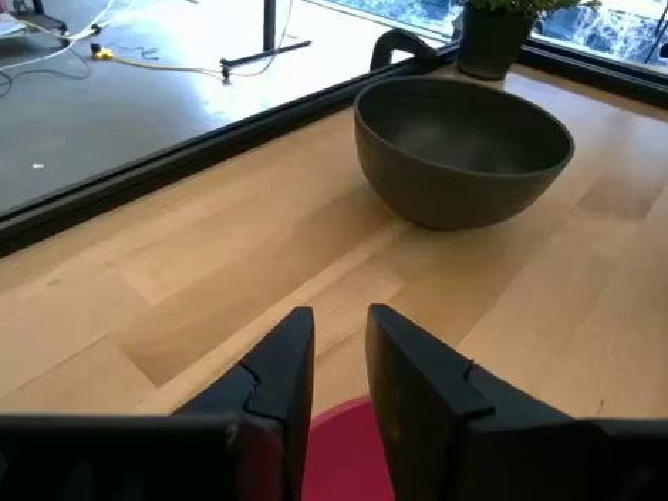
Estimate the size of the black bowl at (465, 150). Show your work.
Real size ≈ 14.3 cm
Edge pixels: (358, 153), (572, 153)
Size in pixels = 572 - 358 = 214 px
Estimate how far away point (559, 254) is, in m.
0.340
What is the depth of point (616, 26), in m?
2.819
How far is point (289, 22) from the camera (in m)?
3.411
